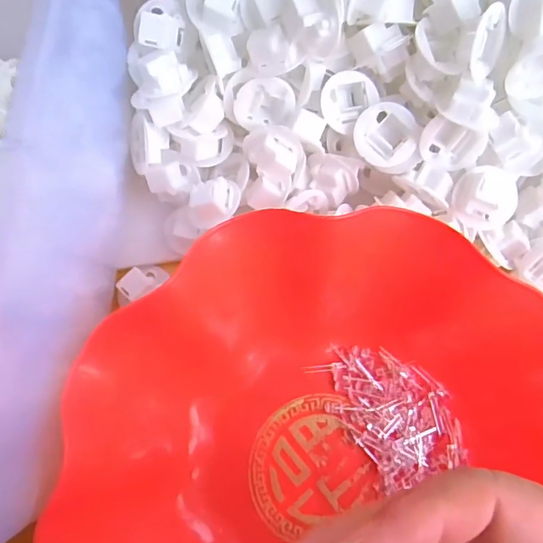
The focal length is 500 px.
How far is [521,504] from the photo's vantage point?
129 millimetres

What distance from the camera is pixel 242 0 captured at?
26.8 centimetres

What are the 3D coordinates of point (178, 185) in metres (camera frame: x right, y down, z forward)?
(-0.053, -0.049, 0.286)

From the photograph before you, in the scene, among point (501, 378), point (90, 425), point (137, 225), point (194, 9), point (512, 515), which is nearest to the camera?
point (512, 515)

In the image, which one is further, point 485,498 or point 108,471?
point 108,471

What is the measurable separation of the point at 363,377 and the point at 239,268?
94 mm

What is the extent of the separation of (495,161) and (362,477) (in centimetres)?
17.8

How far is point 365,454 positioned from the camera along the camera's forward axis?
0.257m

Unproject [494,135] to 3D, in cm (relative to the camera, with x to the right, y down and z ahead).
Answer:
(11.5, -7.0, 25.8)

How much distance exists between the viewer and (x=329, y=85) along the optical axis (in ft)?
0.883

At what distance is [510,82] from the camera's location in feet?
0.820

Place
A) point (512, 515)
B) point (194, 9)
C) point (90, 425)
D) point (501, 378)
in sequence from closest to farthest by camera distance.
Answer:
point (512, 515) < point (90, 425) < point (501, 378) < point (194, 9)

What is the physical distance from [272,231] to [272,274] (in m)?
0.026

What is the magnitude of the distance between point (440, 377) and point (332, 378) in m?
0.056

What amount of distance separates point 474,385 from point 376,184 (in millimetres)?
126

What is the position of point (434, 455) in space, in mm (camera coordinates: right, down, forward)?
(84, 95, 257)

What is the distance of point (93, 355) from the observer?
20.2 centimetres

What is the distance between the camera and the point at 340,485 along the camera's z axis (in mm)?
256

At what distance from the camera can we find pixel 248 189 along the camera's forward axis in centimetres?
28.8

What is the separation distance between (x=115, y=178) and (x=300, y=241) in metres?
0.117

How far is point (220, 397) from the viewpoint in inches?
9.89

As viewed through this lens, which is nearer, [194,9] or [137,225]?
[194,9]
